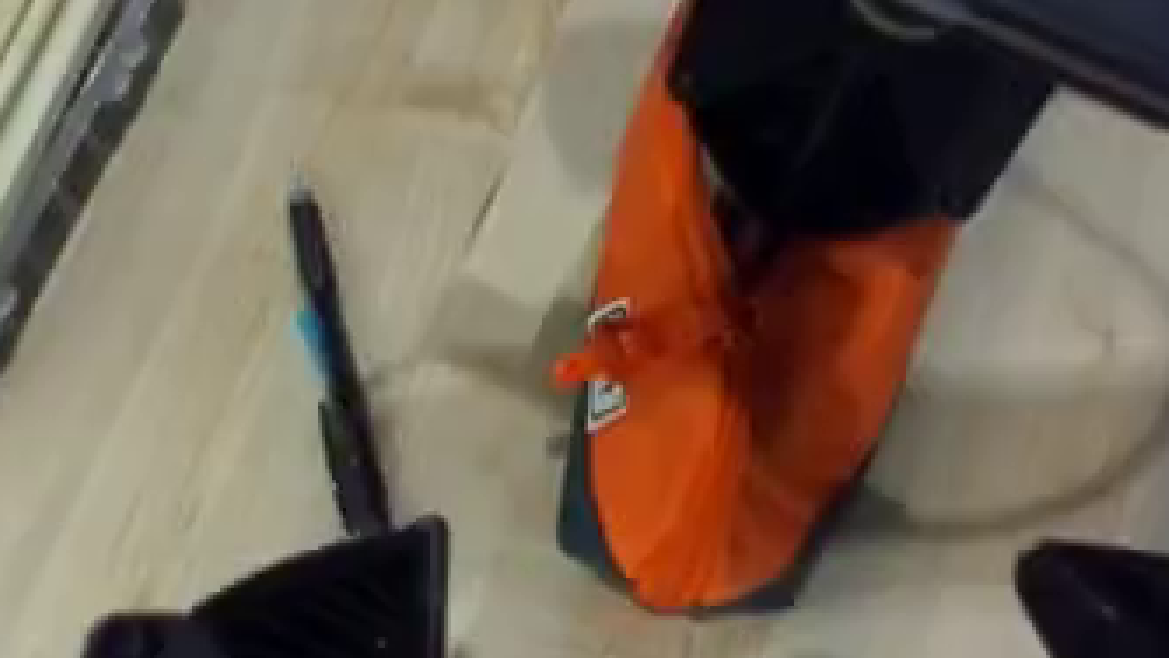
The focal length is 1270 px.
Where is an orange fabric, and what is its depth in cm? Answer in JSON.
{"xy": [757, 376], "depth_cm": 33.3}
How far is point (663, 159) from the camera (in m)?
0.335
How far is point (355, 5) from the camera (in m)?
0.476
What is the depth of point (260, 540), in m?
0.417
